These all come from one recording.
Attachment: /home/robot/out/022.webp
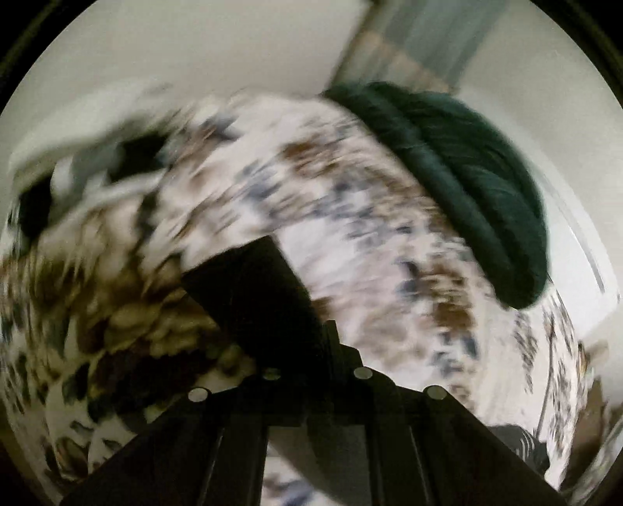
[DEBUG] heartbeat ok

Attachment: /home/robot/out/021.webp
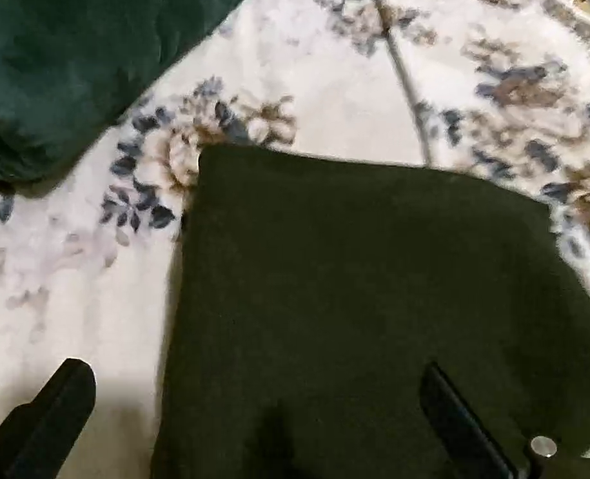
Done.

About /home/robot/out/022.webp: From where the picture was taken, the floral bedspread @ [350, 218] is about 34 cm away.
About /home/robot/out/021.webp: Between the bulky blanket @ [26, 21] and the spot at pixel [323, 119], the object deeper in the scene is the spot at pixel [323, 119].
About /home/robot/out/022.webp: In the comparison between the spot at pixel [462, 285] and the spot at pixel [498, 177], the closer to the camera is the spot at pixel [462, 285].
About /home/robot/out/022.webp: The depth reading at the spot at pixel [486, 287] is 41 cm.
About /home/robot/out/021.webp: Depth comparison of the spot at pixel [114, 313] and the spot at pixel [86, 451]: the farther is the spot at pixel [114, 313].
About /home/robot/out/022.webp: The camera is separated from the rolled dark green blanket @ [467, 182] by 46 cm.
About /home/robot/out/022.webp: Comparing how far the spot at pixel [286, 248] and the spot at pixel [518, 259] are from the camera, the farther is the spot at pixel [518, 259].
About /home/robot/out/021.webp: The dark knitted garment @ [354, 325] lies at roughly 23 cm from the camera.
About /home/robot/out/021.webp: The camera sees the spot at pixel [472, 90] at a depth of 41 cm.
